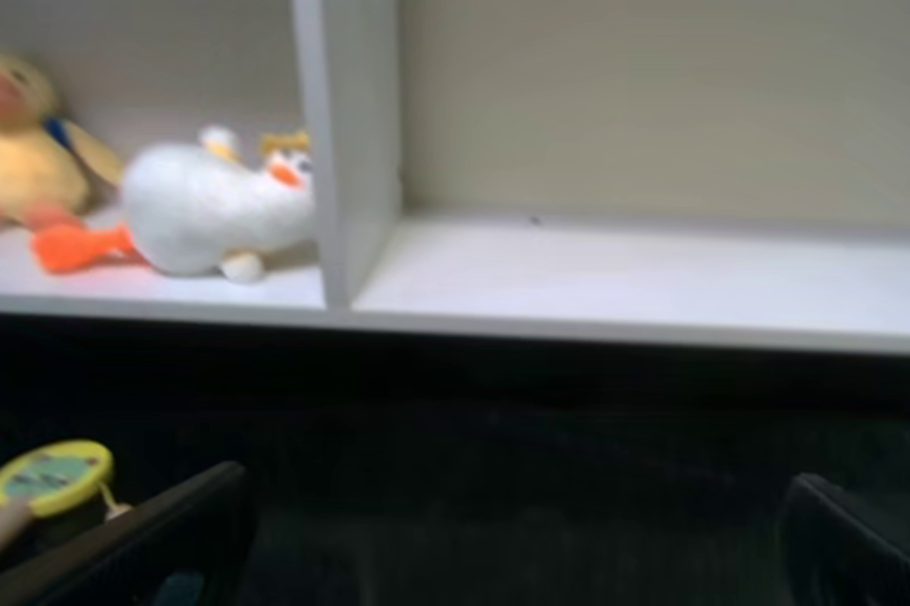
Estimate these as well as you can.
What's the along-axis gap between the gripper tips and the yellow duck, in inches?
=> 11.0 inches
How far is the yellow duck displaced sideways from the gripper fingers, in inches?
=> Left 12.9 inches
